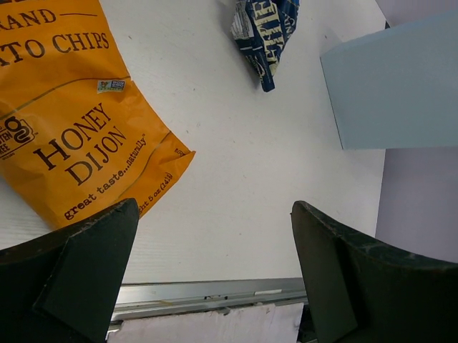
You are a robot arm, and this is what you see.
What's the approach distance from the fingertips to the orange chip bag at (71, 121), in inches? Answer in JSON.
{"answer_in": 3.6}
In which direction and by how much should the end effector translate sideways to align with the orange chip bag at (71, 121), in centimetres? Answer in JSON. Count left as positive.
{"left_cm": 11.7}
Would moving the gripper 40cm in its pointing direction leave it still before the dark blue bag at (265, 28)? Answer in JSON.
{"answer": false}
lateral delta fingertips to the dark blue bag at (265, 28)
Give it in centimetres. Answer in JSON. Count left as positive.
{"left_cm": -5.9}
